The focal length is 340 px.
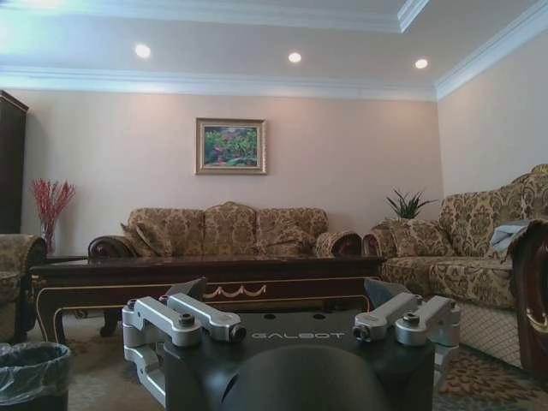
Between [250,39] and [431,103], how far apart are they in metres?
2.402

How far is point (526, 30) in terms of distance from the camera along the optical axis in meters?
2.909

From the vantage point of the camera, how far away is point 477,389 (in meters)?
1.288

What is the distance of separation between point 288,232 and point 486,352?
191.3cm

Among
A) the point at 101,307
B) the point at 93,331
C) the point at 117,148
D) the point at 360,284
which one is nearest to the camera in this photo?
the point at 101,307

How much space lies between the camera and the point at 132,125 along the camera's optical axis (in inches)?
142.29

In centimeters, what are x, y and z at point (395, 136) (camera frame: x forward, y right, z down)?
(397.6, 149.5, -84.8)

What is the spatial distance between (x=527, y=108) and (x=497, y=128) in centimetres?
33.0

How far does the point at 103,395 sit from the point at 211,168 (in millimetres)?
2632

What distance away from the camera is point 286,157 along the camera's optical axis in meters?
3.785

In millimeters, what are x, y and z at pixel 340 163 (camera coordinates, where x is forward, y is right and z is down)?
(3853, 813, -513)

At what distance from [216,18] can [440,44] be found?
85.70 inches

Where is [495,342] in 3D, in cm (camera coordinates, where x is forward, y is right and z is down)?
(149.4, 101.8, 61.1)

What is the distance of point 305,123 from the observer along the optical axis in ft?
12.653

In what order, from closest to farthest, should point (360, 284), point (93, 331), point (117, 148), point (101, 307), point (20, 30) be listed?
point (101, 307) < point (360, 284) < point (93, 331) < point (20, 30) < point (117, 148)

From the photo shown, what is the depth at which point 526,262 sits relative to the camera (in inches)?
50.79

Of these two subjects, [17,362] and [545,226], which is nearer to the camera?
[17,362]

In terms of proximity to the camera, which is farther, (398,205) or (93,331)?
(398,205)

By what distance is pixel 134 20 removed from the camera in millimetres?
2807

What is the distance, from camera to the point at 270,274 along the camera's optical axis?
5.288 ft

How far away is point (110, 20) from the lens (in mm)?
2789

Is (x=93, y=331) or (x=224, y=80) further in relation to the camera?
(x=224, y=80)

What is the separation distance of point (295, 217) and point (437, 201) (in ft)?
5.767
